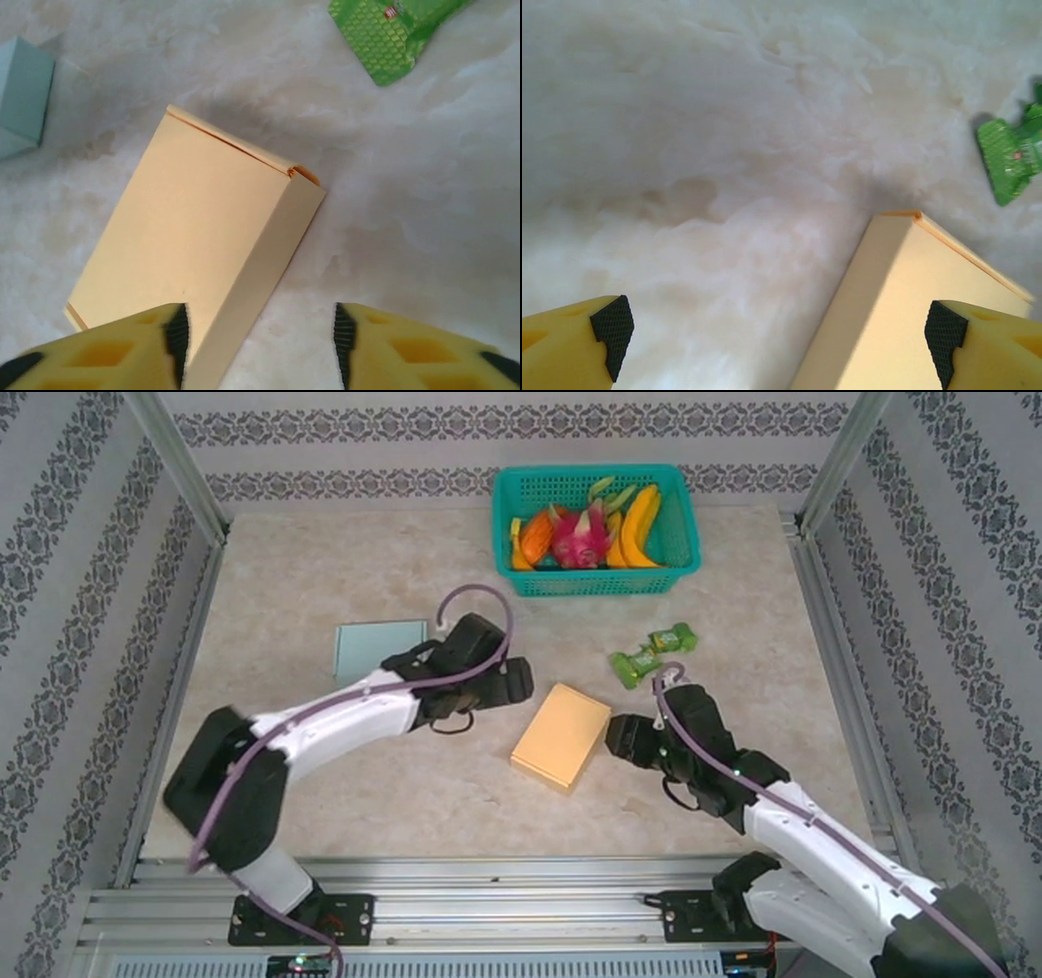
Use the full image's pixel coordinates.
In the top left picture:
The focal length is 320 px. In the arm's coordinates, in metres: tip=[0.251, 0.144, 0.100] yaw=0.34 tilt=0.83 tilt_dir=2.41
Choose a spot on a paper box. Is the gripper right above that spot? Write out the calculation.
Paper box: at (192, 244)
Spot straight below the gripper: (338, 302)
Gap right in the picture ≈ -0.066 m
Gap up in the picture ≈ 0.030 m
Picture right, in the arm's axes = (cos(yaw), sin(yaw)) = (cos(0.34), sin(0.34)) = (0.943, 0.333)
Picture up, in the arm's axes = (-sin(yaw), cos(yaw)) = (-0.333, 0.943)
Move = gap right × picture right + gap up × picture up = -0.066 × (0.943, 0.333) + 0.030 × (-0.333, 0.943) = (-0.072, 0.006) m
New position = tip + move = (0.251, 0.144) + (-0.072, 0.006) = (0.179, 0.150) m
Distance to move = √((-0.072)² + 0.006²) = 0.072 m
Lined up (within 0.02 m)? 0.072 ≥ 0.02, so no
